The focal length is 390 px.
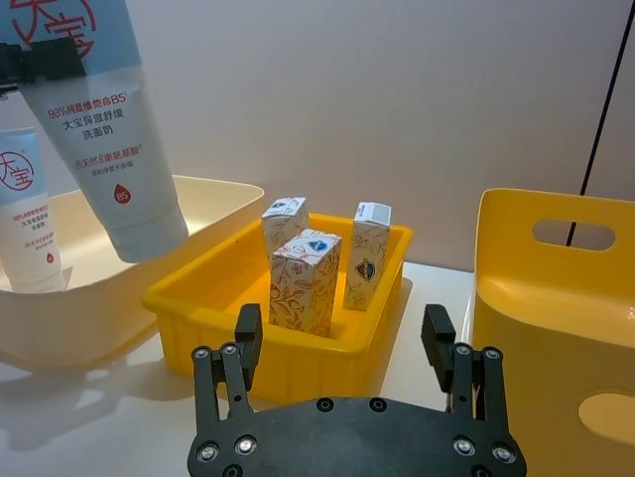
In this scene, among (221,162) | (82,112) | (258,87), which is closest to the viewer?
(82,112)

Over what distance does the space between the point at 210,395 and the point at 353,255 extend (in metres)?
0.261

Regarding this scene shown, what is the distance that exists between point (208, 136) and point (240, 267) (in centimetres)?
25.6

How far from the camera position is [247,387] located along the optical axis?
0.146m

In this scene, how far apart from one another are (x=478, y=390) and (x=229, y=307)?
0.311 metres

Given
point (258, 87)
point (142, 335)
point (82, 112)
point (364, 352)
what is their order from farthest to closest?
point (258, 87) → point (142, 335) → point (364, 352) → point (82, 112)

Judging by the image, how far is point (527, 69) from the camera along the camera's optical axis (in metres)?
0.408

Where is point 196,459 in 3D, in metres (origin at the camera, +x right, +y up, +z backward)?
(-0.034, -0.061, -0.107)

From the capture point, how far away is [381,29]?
0.445 m

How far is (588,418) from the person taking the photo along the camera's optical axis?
0.982 ft

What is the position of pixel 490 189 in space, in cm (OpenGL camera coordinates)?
(20.5, 5.9, -46.3)

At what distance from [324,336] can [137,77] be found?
25.4 centimetres

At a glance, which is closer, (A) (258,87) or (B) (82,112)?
(B) (82,112)

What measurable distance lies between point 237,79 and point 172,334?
0.373 m

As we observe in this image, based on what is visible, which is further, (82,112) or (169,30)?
(169,30)

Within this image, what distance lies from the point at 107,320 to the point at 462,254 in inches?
16.06

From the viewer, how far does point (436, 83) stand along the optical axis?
1.458 ft

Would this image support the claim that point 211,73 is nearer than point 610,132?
No

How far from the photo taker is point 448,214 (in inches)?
19.40

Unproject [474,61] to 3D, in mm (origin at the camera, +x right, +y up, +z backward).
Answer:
(170, 194, -422)

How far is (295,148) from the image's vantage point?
1.760 ft

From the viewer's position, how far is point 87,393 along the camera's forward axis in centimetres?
30.0

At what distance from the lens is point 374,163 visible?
1.652 feet
